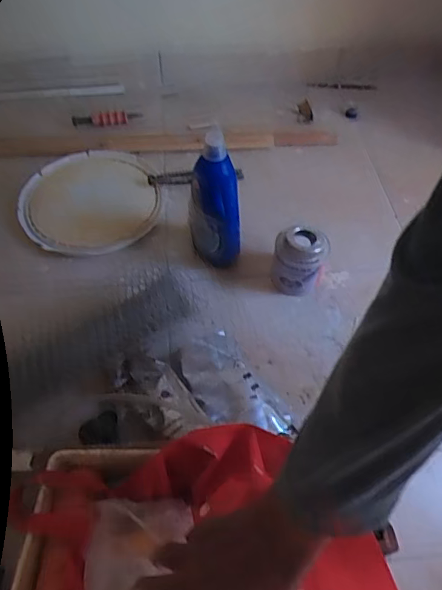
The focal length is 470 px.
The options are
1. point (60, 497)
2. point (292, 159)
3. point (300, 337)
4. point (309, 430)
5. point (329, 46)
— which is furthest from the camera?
point (329, 46)

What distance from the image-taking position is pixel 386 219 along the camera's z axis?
3.406 feet

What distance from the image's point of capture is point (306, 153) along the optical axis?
3.737 ft

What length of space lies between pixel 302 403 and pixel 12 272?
0.58m

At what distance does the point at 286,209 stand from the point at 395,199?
24.7 centimetres

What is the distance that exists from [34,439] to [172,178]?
0.62m

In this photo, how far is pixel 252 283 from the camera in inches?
36.10

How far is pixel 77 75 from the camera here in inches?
49.82

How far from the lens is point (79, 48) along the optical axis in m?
1.17

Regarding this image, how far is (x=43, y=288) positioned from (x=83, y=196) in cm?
24.4

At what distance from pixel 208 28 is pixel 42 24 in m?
0.39

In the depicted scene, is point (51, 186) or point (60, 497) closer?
point (60, 497)

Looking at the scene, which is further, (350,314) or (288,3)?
(288,3)

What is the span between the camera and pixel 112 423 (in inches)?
28.36

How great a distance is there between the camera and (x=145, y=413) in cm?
68.7

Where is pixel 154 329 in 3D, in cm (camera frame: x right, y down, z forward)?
(-10.6, 5.6, 75.2)

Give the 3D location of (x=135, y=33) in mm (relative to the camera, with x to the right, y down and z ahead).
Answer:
(-207, -634, 1135)

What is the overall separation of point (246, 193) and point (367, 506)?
0.86m

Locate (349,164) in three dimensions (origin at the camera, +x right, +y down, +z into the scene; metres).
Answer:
(0.308, -0.313, 1.126)

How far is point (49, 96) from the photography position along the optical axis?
4.395ft

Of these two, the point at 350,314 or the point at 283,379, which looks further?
the point at 350,314

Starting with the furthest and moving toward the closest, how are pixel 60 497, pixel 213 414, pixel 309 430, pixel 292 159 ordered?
pixel 292 159
pixel 213 414
pixel 60 497
pixel 309 430

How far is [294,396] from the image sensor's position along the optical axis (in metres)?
0.76
